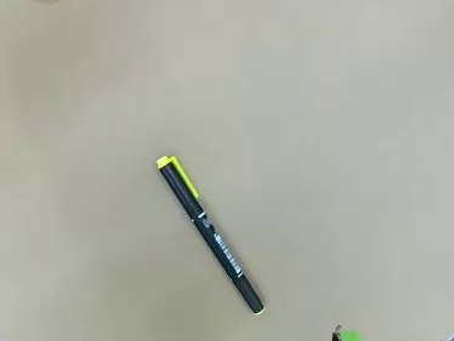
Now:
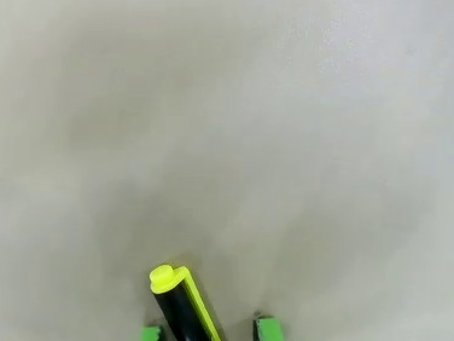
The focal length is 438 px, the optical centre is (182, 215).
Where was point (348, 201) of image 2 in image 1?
[243, 111]
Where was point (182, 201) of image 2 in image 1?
[166, 126]
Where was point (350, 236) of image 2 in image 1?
[250, 128]
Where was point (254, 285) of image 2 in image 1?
[208, 162]
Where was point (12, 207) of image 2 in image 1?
[86, 145]
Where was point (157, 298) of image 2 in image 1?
[161, 171]
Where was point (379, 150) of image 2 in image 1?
[252, 84]
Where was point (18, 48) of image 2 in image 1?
[83, 71]
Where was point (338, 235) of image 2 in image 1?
[243, 128]
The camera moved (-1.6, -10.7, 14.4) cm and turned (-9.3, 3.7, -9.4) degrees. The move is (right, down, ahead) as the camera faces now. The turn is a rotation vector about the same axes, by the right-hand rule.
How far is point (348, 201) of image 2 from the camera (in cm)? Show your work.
Match in image 1: (243, 111)
Lens distortion: too large to triangulate
Depth: about 13.7 cm
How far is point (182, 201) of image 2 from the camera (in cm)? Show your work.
Match in image 1: (166, 126)
Lens distortion: small
Without the rotation = (166, 126) rotated by (9.3, -3.7, 9.4) degrees = (158, 45)
Parallax in y = 45 - 201 = -156 px
Pixels from centre = 45 - 215 = -170 px
Depth = (focal length * move down - pixels from centre * move ahead) / parallax = (438 * (-10.7) - (-170) * 14.4) / (-156) = (-4686.6 - (-2448)) / (-156) = -2238.6 / (-156) = 14.3 cm
